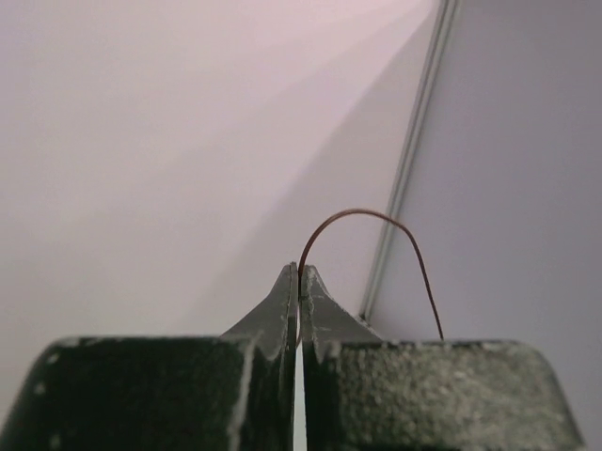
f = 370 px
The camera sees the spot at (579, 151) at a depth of 0.683 m.
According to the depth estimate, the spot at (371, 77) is 0.809 m from the camera.
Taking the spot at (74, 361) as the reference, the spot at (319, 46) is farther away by 0.665 m.
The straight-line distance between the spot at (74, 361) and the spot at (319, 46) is 0.758 m.
